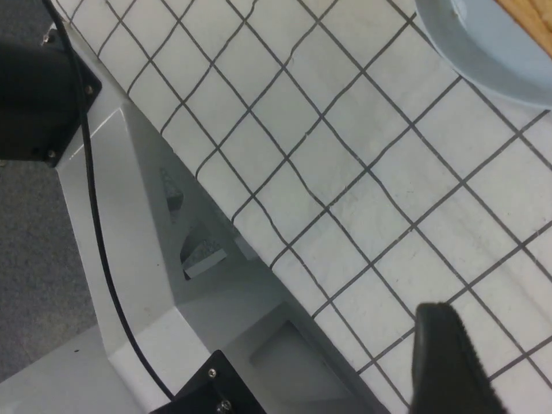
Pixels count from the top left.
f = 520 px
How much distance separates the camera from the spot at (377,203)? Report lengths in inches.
The spot at (377,203) lies at roughly 13.1 in from the camera.
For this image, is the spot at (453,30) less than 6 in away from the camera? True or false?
False.
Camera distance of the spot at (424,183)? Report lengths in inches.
The spot at (424,183) has a depth from the camera of 12.4 in.
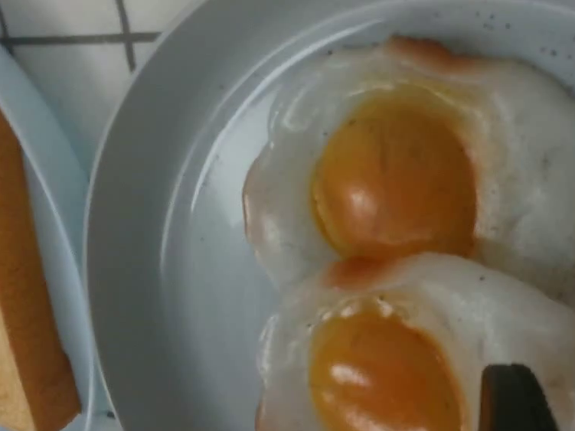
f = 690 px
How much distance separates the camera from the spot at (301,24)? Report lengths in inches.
The spot at (301,24) lies at roughly 5.7 in from the camera.
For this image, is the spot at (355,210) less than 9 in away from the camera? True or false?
True.
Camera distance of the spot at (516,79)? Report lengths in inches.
The spot at (516,79) has a depth from the camera of 4.9 in.
